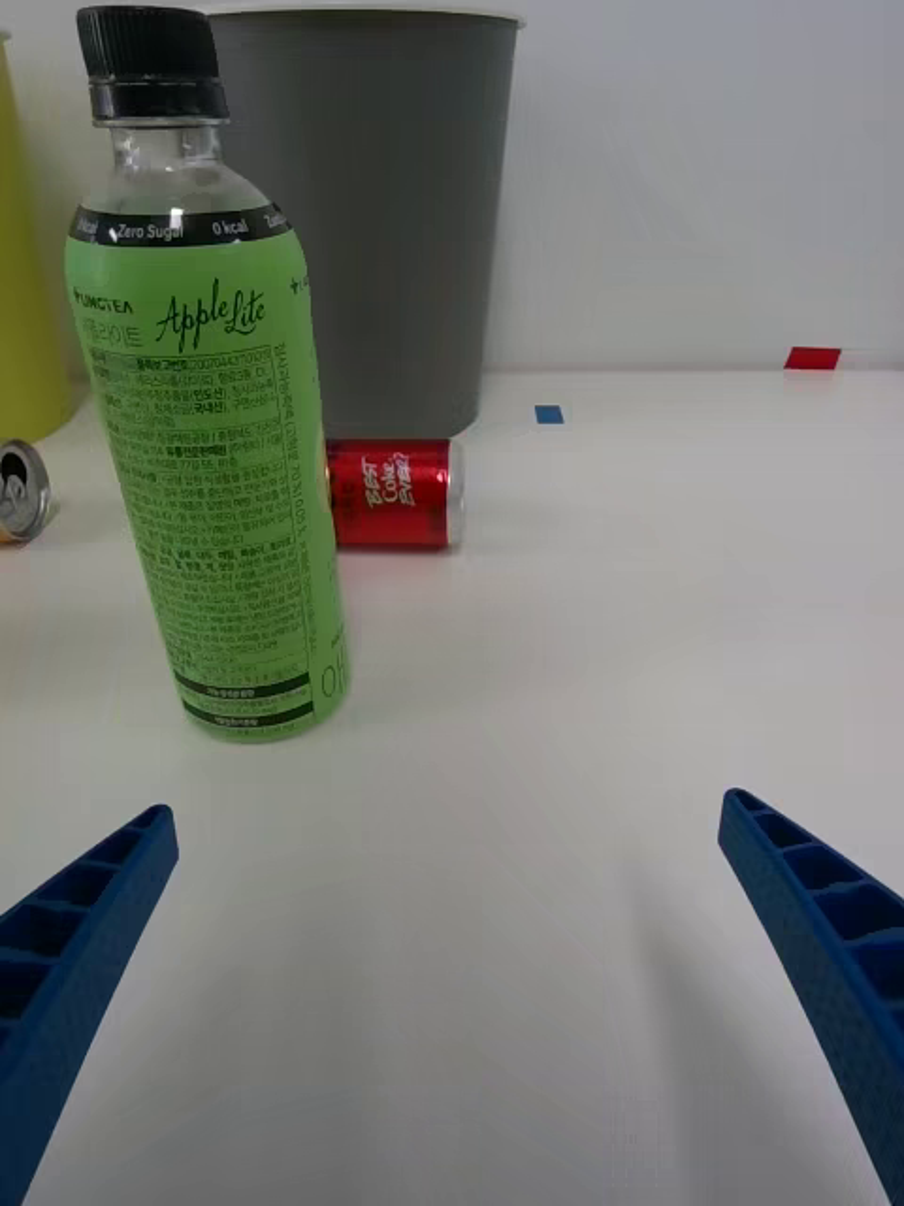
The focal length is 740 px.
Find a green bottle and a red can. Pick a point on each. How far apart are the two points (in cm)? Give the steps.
Green bottle: pixel (193, 321), depth: about 18.0 cm
Red can: pixel (371, 492), depth: about 34.7 cm
Difference in the image plane: about 3.1 cm
Depth difference = 34.7 - 18.0 = 16.7 cm
Straight-line distance = sqrt(difference in the image plane^2 + depth difference^2) = sqrt(3.1^2 + 16.7^2) = 17.0 cm
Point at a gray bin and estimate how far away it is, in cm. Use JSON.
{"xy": [387, 157], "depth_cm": 38.1}
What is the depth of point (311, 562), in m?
0.234
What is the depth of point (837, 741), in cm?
26.3
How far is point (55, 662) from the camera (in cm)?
30.3
